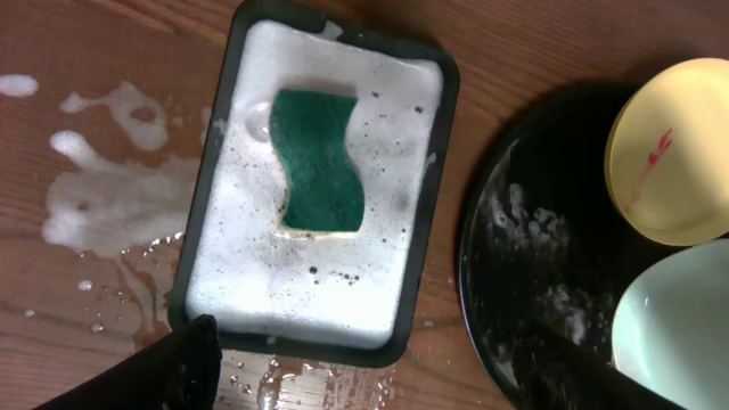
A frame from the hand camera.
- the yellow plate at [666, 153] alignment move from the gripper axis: right 30.6 centimeters and down 4.4 centimeters
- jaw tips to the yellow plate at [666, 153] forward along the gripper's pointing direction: 29.0 centimeters
